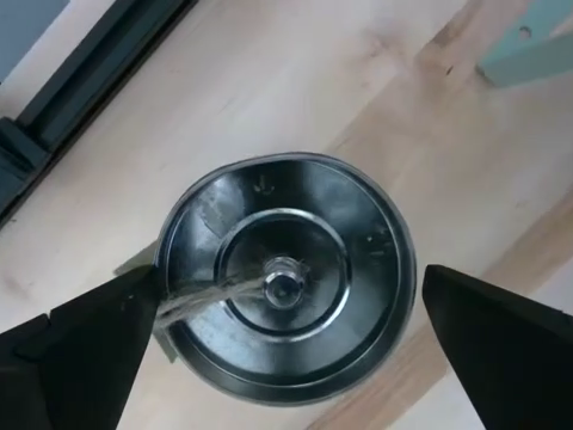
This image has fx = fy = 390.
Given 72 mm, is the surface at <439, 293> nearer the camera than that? no
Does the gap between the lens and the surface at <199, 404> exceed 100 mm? yes
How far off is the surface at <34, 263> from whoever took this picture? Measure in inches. 7.5 in
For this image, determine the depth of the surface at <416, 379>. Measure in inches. 8.5 in
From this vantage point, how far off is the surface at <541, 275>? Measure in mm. 214 mm
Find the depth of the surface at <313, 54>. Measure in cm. 19.1 cm
